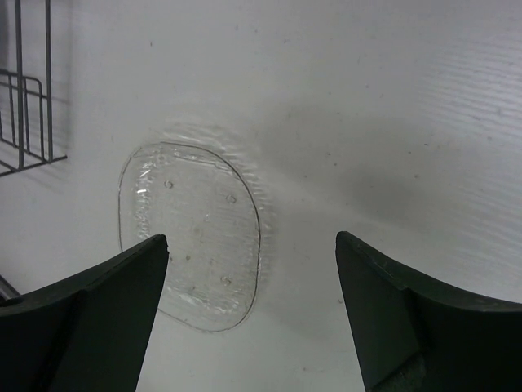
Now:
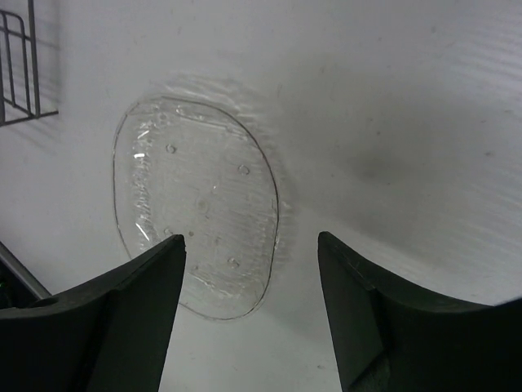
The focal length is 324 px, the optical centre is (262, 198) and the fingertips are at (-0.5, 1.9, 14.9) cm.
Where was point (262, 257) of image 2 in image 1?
[250, 273]
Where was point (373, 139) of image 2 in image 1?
[337, 168]
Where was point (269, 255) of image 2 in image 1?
[255, 271]
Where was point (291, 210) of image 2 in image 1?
[272, 230]
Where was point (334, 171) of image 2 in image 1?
[304, 196]
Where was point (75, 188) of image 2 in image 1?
[81, 223]
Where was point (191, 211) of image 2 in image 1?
[187, 237]
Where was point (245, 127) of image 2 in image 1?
[230, 164]
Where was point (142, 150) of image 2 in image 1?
[143, 187]
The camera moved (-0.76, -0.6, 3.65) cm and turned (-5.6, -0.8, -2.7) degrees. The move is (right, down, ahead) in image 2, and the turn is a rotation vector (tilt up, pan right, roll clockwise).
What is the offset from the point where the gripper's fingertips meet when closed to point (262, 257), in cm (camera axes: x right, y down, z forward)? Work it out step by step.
Match in image 1: (250, 273)
Lens distortion: small
Without the rotation = (250, 273) rotated by (5.6, 0.8, 2.7) degrees = (252, 240)
Disparity in y = 240 - 257 = -17 px
Pixels from centre = 240 - 198 = 42 px
Depth = (focal length * move down - pixels from centre * move ahead) / disparity = (324 * (-0.6) - 42 * 3.65) / (-17) = (-194.4 - 153.3) / (-17) = -347.7 / (-17) = 20.5 cm
Right of the camera = (x - centre x) * depth / focal length = (262 - 262) * 20.5 / 324 = 0.0 cm
Down from the camera = (y - centre y) * depth / focal length = (257 - 198) * 20.5 / 324 = 3.7 cm
From the fingertips = (right, down, depth) - fingertips = (0.0, 3.7, 20.5) - (-0.5, 1.9, 14.9) = (0.5, 1.8, 5.6) cm
Is that point where the fingertips would close? no
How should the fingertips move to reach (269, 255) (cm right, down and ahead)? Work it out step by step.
Match in image 1: (255, 271)
Lens distortion: small
Without the rotation = (255, 271) rotated by (5.6, 0.8, 2.7) degrees = (257, 238)
Disparity in y = 238 - 255 = -17 px
Pixels from centre = 238 - 198 = 40 px
Depth = (focal length * move down - pixels from centre * move ahead) / disparity = (324 * (-0.6) - 40 * 3.65) / (-17) = (-194.4 - 146) / (-17) = -340.4 / (-17) = 20.0 cm
Right of the camera = (x - centre x) * depth / focal length = (269 - 262) * 20.0 / 324 = 0.4 cm
Down from the camera = (y - centre y) * depth / focal length = (255 - 198) * 20.0 / 324 = 3.5 cm
From the fingertips = (right, down, depth) - fingertips = (0.4, 3.5, 20.0) - (-0.5, 1.9, 14.9) = (0.9, 1.6, 5.1) cm
Is that point where the fingertips would close? no
